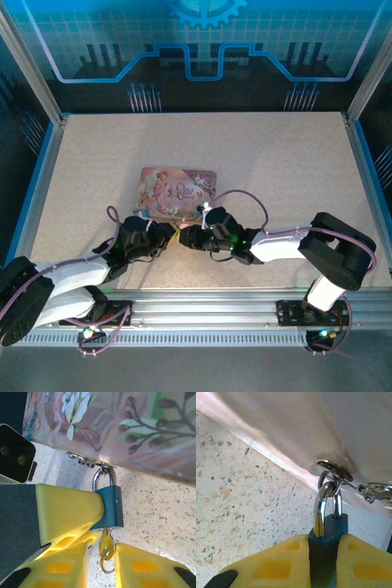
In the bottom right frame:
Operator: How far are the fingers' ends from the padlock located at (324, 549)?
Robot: It measures 1.1 cm.
